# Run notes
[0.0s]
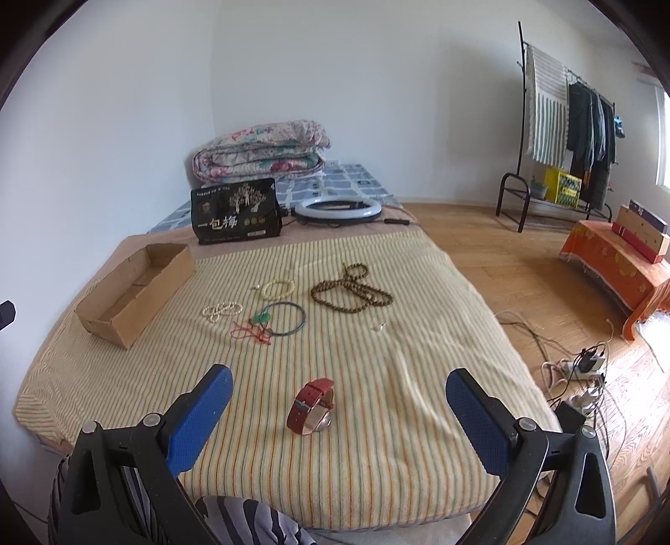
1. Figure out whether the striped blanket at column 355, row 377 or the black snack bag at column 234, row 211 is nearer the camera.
The striped blanket
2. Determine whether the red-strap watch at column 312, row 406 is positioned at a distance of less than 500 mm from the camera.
Yes
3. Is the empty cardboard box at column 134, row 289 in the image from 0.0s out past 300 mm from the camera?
Yes
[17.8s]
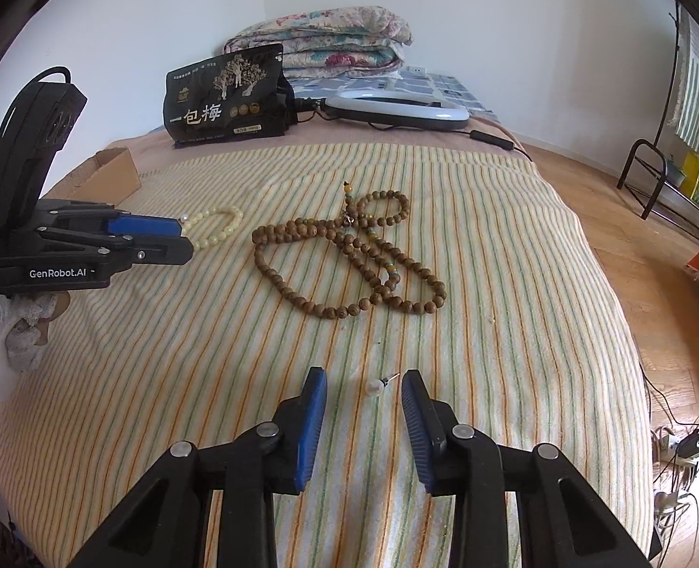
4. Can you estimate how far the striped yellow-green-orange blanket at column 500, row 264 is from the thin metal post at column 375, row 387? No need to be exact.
124 mm
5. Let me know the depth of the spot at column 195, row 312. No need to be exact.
167 mm
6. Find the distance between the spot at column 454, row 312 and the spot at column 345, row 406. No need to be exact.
81 mm
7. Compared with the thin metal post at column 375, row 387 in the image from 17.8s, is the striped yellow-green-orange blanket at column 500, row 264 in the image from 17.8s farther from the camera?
Yes
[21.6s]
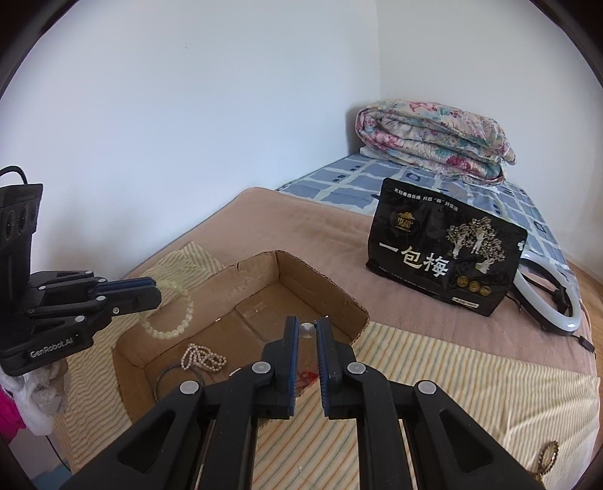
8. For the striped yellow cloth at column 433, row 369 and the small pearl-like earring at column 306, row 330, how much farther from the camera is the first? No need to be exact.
102 mm
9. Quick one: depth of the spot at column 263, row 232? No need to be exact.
469 mm
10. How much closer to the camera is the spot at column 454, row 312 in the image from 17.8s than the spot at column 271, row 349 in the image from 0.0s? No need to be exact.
170 mm
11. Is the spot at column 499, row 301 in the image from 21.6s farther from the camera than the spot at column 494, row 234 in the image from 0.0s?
No
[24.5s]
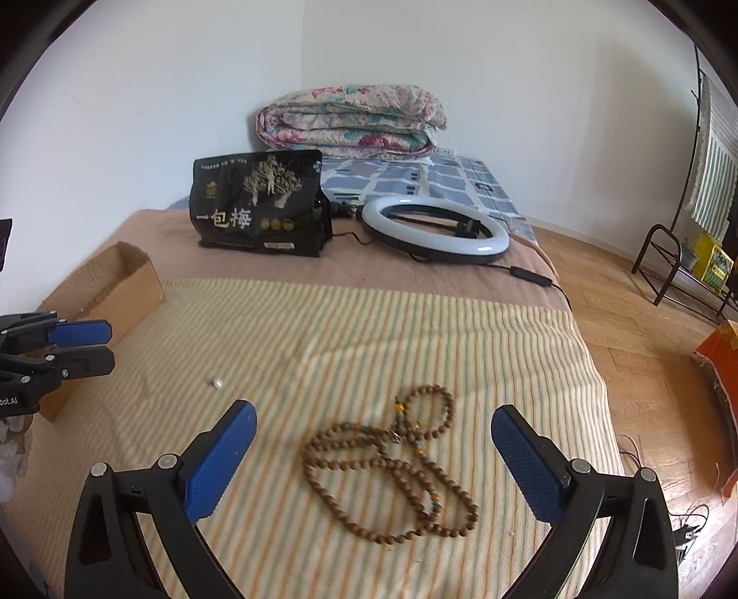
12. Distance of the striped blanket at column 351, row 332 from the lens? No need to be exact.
275 mm
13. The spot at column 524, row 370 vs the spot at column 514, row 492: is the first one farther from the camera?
Yes
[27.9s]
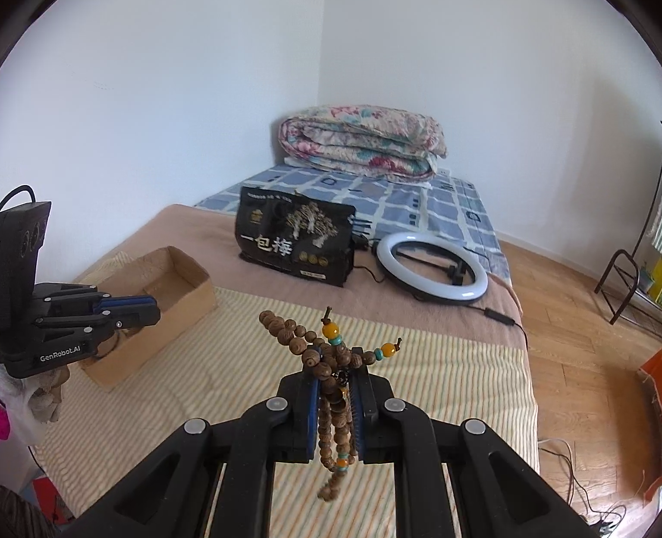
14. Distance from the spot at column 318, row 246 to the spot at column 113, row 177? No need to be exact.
593 mm
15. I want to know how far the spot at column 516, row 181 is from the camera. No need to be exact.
1256 mm
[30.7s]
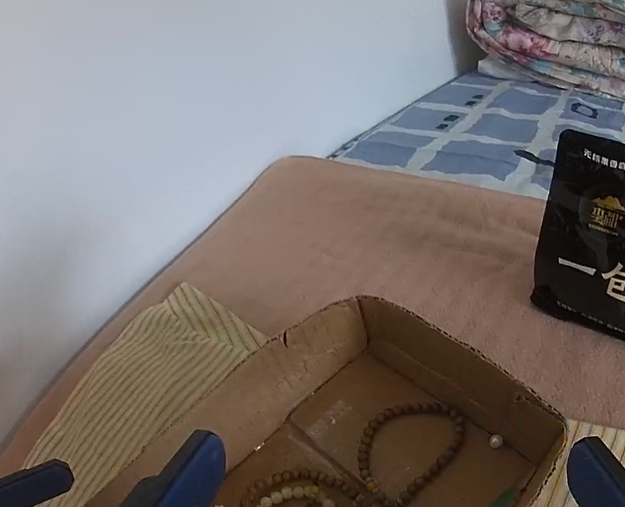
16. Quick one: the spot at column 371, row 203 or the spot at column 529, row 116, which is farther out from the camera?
The spot at column 529, row 116
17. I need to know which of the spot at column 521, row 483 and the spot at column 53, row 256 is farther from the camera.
The spot at column 53, row 256
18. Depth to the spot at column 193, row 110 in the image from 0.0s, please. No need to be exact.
1067 mm
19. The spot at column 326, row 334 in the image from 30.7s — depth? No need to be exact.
276 mm
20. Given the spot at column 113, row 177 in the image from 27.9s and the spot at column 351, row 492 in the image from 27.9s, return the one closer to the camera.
The spot at column 351, row 492 in the image from 27.9s
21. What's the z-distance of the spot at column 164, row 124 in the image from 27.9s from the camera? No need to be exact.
589 mm
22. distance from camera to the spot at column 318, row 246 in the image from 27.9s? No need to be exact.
461 mm
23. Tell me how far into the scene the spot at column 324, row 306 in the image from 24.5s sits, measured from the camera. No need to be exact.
303 mm
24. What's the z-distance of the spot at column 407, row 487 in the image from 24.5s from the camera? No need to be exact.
167 mm
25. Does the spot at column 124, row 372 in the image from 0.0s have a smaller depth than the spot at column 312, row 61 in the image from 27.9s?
Yes
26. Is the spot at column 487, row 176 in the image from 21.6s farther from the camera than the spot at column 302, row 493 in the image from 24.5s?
Yes
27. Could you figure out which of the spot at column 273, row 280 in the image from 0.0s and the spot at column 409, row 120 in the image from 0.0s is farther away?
The spot at column 409, row 120 in the image from 0.0s
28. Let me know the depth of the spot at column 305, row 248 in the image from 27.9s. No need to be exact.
471 mm
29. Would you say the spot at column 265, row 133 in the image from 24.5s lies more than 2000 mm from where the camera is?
No
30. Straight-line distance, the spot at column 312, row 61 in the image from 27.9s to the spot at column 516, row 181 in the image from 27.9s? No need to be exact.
1392 mm
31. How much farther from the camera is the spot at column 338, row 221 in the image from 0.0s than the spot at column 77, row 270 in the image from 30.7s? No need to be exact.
244 mm
